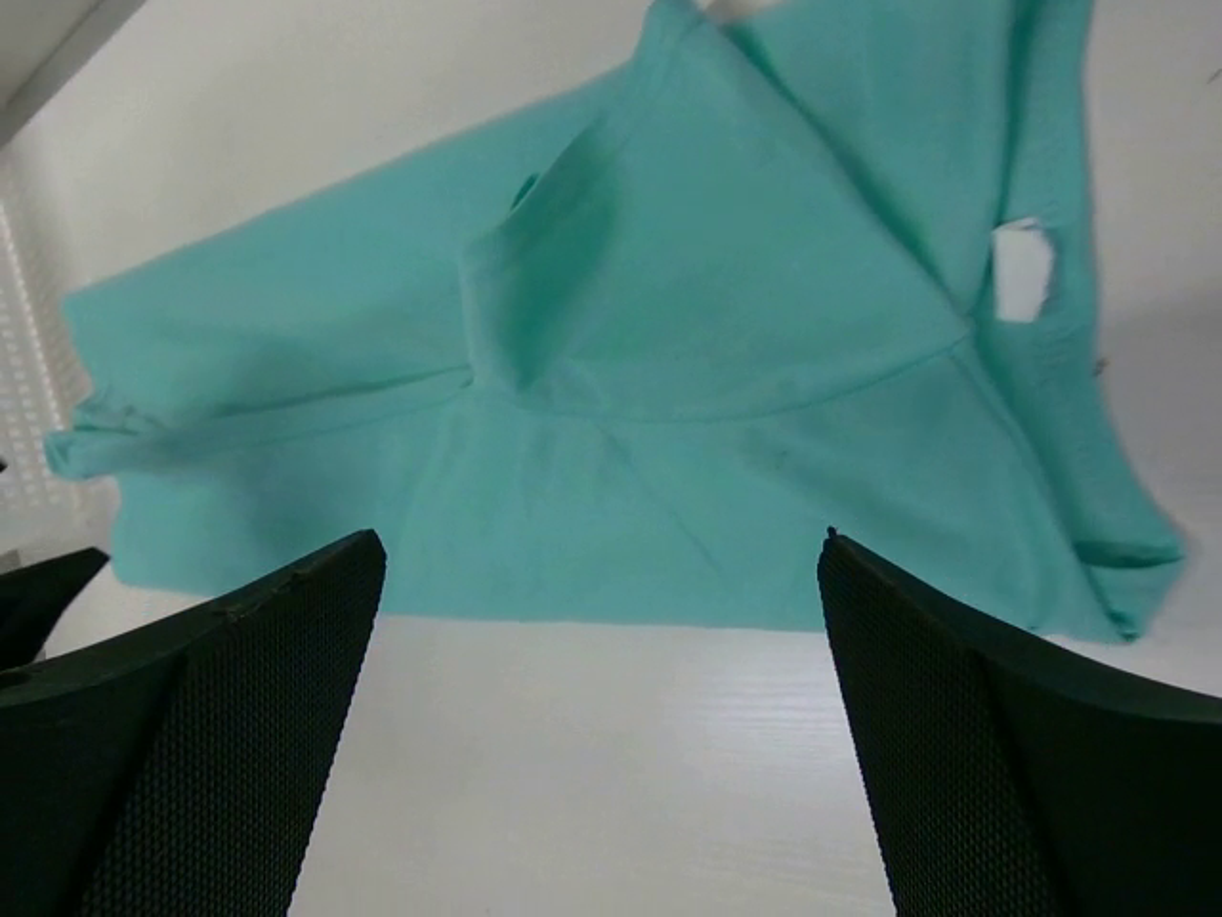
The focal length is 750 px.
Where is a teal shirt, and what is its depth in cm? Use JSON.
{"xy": [631, 383], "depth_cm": 28.9}
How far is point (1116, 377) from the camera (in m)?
0.21
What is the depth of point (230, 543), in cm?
46.6
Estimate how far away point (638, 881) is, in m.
0.34
